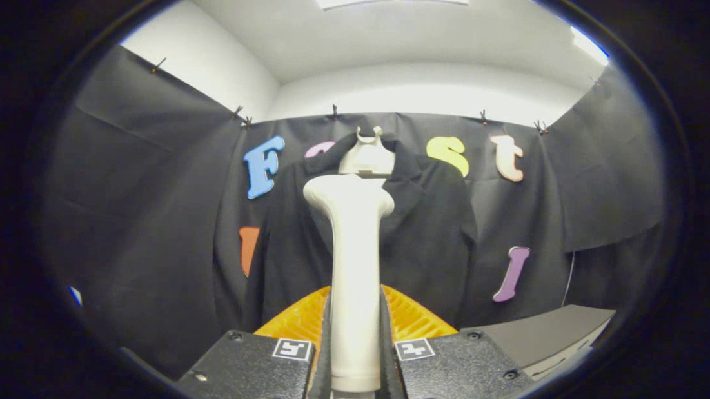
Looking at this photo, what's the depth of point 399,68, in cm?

The depth is 156.4 cm.

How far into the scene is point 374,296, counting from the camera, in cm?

11.0 cm, roughly.

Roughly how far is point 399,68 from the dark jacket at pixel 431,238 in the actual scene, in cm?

Looks like 193.4 cm.

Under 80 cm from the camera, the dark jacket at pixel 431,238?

Yes.

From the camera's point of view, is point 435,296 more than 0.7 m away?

No.

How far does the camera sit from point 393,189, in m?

About 0.391 m from the camera.

